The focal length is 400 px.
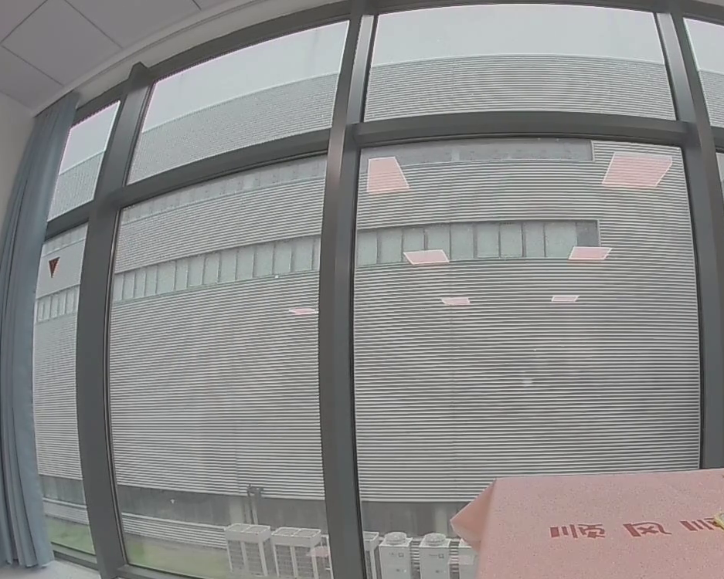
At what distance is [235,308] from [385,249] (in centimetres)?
72.0

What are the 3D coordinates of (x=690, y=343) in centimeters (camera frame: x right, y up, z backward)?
(122.0, -14.2, -118.3)

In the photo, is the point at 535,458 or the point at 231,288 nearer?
the point at 535,458

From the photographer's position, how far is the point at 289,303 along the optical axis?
5.871 ft

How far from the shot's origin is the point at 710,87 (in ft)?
4.55

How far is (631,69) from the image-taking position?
1.56m

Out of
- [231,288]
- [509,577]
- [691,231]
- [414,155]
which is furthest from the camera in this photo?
[231,288]

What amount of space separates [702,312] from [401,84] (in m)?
1.67

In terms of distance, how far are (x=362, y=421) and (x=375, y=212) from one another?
869 millimetres

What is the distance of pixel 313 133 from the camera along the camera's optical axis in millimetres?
1877

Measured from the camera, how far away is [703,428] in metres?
1.06

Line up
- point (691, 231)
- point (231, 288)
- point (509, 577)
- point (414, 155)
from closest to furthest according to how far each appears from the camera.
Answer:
point (509, 577), point (691, 231), point (414, 155), point (231, 288)

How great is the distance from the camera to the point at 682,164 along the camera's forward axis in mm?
1380

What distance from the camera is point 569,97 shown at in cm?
161.5

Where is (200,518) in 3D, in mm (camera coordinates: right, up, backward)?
(-834, -1008, -1746)

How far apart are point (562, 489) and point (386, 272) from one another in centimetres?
124.0

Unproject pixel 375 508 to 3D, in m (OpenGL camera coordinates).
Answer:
(0.012, -0.855, -1.464)

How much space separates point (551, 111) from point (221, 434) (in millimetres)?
1989

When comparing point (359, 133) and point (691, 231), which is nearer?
point (691, 231)

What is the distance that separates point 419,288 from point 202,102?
168.1cm

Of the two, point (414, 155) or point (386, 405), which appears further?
point (414, 155)

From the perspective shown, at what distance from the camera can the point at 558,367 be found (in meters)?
1.35

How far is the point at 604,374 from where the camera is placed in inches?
50.47
